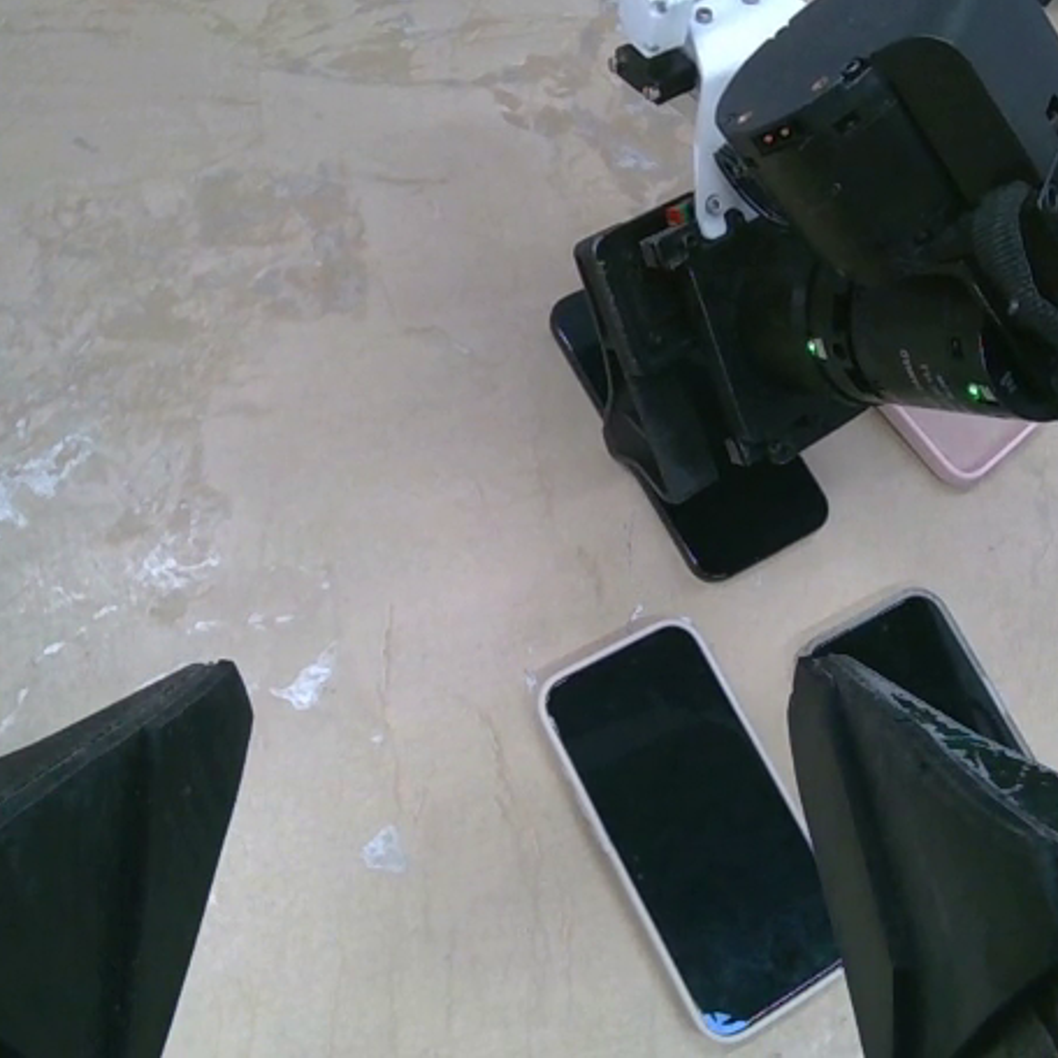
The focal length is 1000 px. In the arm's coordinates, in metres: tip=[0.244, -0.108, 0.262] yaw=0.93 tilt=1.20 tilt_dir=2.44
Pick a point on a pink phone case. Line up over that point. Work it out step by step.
Pink phone case: pixel (959, 441)
Spot straight below the gripper: (446, 810)
Error right in the picture ≈ 0.235 m
Error up in the picture ≈ 0.170 m
Picture right, in the arm's axes = (cos(yaw), sin(yaw)) = (cos(0.93), sin(0.93)) = (0.598, 0.802)
Picture up, in the arm's axes = (-sin(yaw), cos(yaw)) = (-0.802, 0.598)
Move = error right × picture right + error up × picture up = 0.235 × (0.598, 0.802) + 0.170 × (-0.802, 0.598) = (0.004, 0.290) m
New position = tip + move = (0.244, -0.108) + (0.004, 0.290) = (0.248, 0.182) m
Distance to move = √(0.004² + 0.290²) = 0.290 m
Lined up before moving (within 0.02 m)? 0.290 ≥ 0.02, so no
